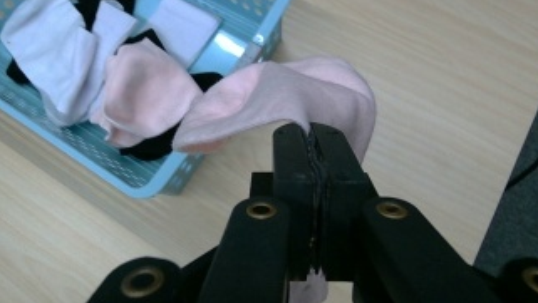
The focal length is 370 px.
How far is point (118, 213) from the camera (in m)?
0.332
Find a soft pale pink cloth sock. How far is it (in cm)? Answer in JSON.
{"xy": [151, 89], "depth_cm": 32.8}
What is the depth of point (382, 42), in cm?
36.7
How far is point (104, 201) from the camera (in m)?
0.336
